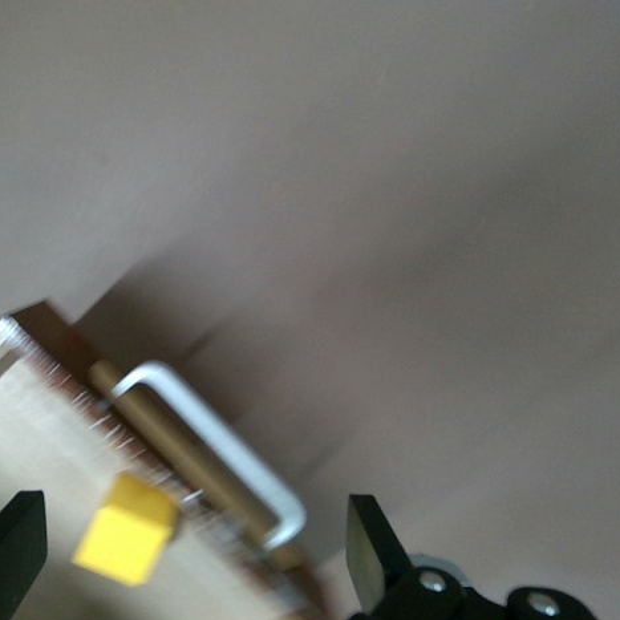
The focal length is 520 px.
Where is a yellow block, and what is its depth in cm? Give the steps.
Location: (128, 537)
Edges: (95, 515), (163, 550)
Size in the image = sqrt((163 - 95)^2 + (550 - 515)^2) = 76 px
Actual size ≈ 5.3 cm
Depth = focal length * actual size / size in the image = 520 * 5.3 / 76 = 36.3 cm
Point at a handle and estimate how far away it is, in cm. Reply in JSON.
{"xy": [154, 375], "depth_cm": 34.6}
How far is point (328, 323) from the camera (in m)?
0.482
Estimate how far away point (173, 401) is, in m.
0.357
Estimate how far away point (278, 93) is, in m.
0.439
